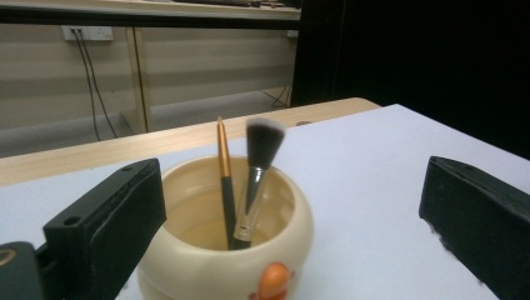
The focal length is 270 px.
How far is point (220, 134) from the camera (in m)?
0.184
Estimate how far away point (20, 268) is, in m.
0.049
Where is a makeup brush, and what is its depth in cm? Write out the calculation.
Location: (265, 130)
Endpoints: (254, 227), (267, 119)
Apparent span = √((267 - 254)² + (227 - 119)²) = 109 px
True span ≈ 6.8 cm
Depth = focal length · true span / apparent span = 270 · 6.8 / 109 = 16.8 cm
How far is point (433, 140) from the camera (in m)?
0.475
